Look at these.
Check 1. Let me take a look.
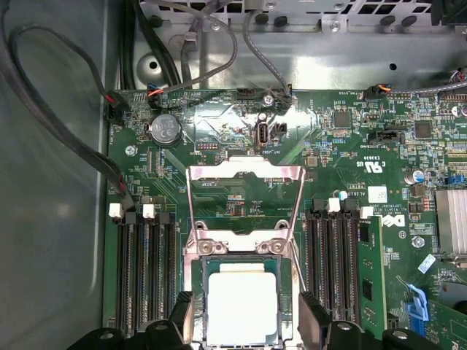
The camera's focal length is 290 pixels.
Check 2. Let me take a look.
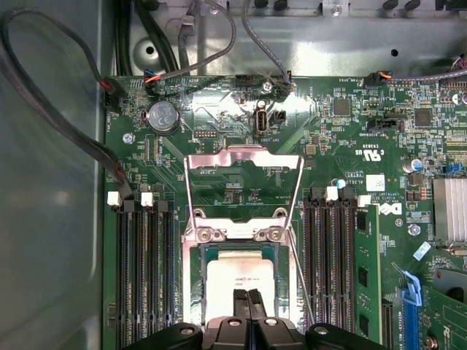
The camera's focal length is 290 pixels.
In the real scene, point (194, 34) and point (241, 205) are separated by 133 mm, point to point.
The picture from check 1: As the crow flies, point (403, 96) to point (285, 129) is 92 mm.
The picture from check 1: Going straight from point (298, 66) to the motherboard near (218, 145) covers 91 mm.
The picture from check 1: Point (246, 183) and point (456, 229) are 140 mm apart.
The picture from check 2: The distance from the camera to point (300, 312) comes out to 190 mm.
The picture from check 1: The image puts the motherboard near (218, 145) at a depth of 199 mm.
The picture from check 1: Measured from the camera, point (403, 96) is 206 mm away.
